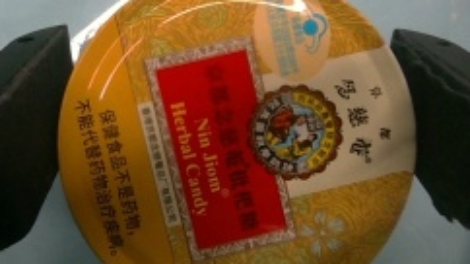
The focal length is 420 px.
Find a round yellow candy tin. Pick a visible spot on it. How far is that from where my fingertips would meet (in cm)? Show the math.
Where the fingertips would meet: at (218, 74), depth: about 10.8 cm
Round yellow candy tin: at (235, 138), depth: about 7.7 cm
Ahead = object depth - fingertip depth = 7.7 - 10.8 = -3.1 cm
Right of the fingertips: about 0.2 cm
Down from the fingertips: about 1.3 cm
Distance = sqrt(ahead^2 + right^2 + down^2) = sqrt((-3.1)^2 + 0.2^2 + 1.3^2) = 3.4 cm
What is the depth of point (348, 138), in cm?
7.7
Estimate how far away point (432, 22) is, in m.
0.105
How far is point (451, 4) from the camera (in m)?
0.105
